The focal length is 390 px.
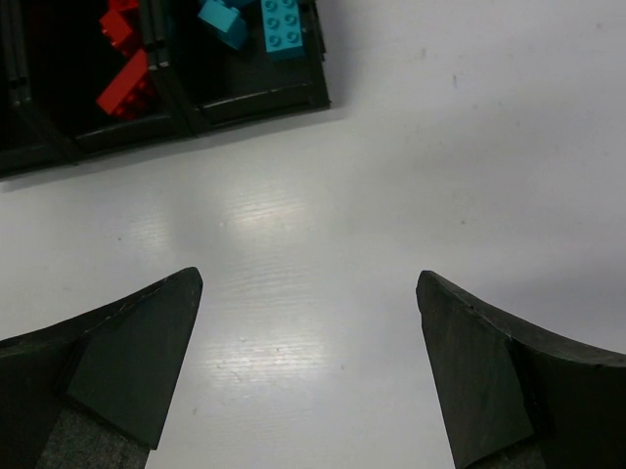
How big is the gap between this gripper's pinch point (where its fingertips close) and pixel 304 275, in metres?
0.20

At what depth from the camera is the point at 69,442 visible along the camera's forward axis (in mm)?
76

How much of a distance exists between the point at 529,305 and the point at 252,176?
264mm

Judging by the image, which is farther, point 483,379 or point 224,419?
point 224,419

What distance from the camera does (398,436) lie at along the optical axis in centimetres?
32.8

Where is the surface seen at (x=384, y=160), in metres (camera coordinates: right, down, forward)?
(0.056, -0.063, 0.338)

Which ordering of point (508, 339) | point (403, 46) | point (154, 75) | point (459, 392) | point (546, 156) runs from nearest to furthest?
point (508, 339)
point (459, 392)
point (154, 75)
point (546, 156)
point (403, 46)

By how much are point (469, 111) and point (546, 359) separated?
30.4cm

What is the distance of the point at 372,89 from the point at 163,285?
0.922 feet

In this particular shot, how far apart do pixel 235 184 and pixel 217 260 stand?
0.239ft

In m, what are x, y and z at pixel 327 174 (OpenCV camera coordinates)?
(0.006, -0.052, 0.345)

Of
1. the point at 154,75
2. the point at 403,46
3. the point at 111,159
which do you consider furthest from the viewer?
the point at 111,159

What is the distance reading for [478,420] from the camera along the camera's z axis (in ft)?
0.30

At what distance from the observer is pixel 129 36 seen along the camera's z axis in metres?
0.34

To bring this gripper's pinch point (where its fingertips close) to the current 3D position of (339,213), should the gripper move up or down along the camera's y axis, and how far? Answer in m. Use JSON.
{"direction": "up", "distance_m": 0.035}

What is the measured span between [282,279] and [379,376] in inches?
4.70

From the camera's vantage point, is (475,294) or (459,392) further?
(475,294)

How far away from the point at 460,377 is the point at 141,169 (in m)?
0.36

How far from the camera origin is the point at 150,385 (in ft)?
0.35

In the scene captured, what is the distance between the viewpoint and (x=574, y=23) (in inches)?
12.48

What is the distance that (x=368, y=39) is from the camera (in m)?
0.34

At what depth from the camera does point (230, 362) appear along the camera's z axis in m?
0.35

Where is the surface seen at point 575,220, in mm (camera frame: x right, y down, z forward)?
(208, -10, 311)

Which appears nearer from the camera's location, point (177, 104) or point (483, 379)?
point (483, 379)

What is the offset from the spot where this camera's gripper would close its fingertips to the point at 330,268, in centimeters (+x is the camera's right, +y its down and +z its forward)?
(1.3, 1.3, 19.3)

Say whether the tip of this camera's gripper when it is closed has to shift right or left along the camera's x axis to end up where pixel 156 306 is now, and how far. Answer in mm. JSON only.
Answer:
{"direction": "left", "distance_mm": 42}

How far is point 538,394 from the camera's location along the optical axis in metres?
0.07
